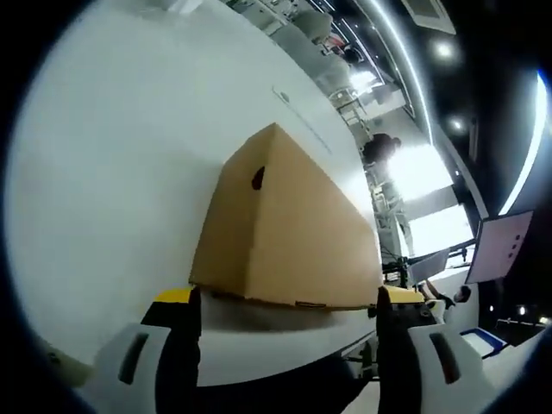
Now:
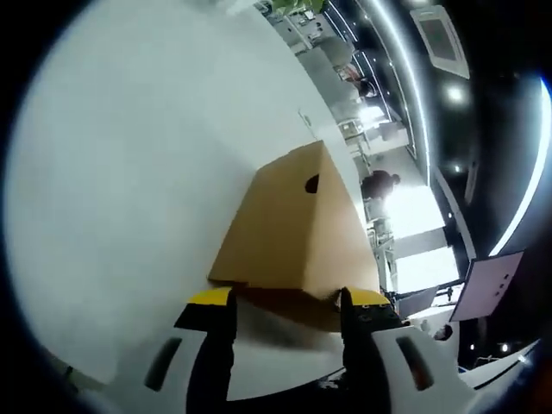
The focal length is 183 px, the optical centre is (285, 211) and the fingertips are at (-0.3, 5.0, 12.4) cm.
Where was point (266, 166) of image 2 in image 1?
[230, 159]
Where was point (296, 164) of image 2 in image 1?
[249, 155]
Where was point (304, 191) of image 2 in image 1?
[251, 188]
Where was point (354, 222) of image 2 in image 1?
[336, 203]
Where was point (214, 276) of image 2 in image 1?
[194, 279]
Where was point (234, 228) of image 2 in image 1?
[205, 229]
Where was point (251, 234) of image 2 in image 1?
[216, 232]
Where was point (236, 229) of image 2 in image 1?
[207, 230]
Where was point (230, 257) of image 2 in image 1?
[205, 259]
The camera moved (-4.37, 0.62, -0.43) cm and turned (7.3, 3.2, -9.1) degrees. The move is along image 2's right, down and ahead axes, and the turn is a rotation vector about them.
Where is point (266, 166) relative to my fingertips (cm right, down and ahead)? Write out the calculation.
Same point in image 1: (230, 159)
Lens distortion: too large to triangulate
Depth by eye ≈ 22.3 cm
Right of the camera = (x - centre x) * depth / focal length = (266 - 285) * 22.3 / 183 = -2.3 cm
Down from the camera = (y - centre y) * depth / focal length = (166 - 211) * 22.3 / 183 = -5.5 cm
Offset = (right, down, depth) - fingertips = (-2.3, -5.5, 22.3) - (-0.3, 5.0, 12.4) = (-2.0, -10.5, 9.9) cm
Between the fingers? no
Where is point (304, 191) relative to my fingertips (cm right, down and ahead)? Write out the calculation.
Same point in image 1: (251, 188)
Lens distortion: small
With the camera's turn undone = (251, 188) rotated by (-7.3, -3.2, 9.1) degrees = (243, 205)
Shift in x = 243 - 304 = -61 px
Pixels from centre = 243 - 285 = -42 px
Depth = (focal length * move right - pixels from centre * move ahead) / shift = (183 * (-4.37) - (-42) * (-0.43)) / (-61) = (-799.71 - 18.06) / (-61) = -817.77 / (-61) = 13.4 cm
Right of the camera = (x - centre x) * depth / focal length = (304 - 285) * 13.4 / 183 = 1.4 cm
Down from the camera = (y - centre y) * depth / focal length = (191 - 211) * 13.4 / 183 = -1.5 cm
Offset = (right, down, depth) - fingertips = (1.4, -1.5, 13.4) - (-0.3, 5.0, 12.4) = (1.7, -6.5, 1.0) cm
Between the fingers? no
